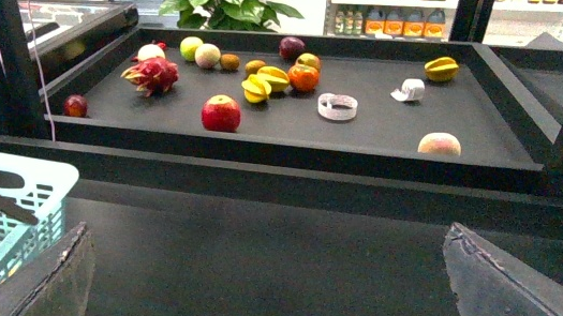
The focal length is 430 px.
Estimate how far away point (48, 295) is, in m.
0.078
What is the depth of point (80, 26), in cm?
133.2
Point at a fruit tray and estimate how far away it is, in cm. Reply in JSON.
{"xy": [506, 133], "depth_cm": 97.5}
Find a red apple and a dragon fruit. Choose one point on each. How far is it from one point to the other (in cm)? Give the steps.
Red apple: at (220, 114), depth ≈ 99.5 cm
Dragon fruit: at (153, 74), depth ≈ 118.2 cm
Gap in the image plane ≈ 22.1 cm
Depth gap = 118.2 - 99.5 = 18.7 cm
Distance = √(gap in the image plane² + depth gap²) = √(22.1² + 18.7²) = 28.9 cm
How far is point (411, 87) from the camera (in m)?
1.128
